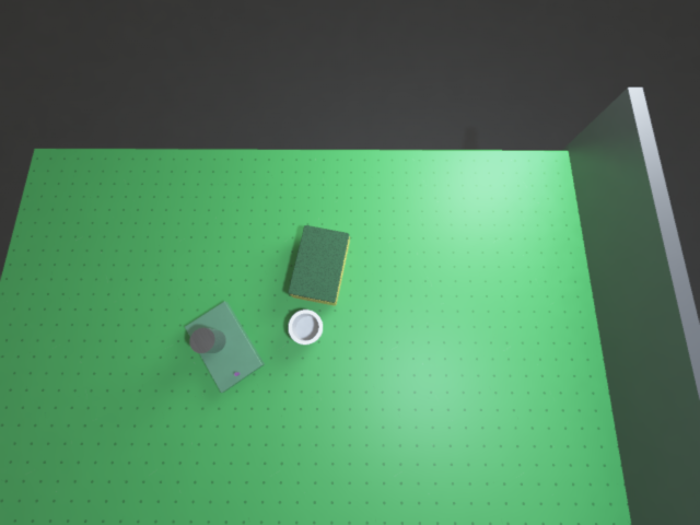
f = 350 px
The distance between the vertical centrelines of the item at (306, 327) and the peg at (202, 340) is 14.0 cm.
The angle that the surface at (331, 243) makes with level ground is 0°.
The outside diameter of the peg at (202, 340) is 3.5 cm.
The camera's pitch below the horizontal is 76°.
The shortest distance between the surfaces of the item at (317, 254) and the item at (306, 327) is 1.8 cm.
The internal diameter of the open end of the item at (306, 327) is 4.0 cm.
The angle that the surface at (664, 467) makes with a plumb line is 0°.
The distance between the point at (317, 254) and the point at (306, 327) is 11.5 cm.
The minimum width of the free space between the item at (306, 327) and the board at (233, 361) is 5.9 cm.
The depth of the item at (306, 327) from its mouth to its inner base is 3.1 cm.
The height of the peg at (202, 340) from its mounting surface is 4.4 cm.
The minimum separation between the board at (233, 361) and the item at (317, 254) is 9.0 cm.
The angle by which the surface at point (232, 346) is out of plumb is 90°.
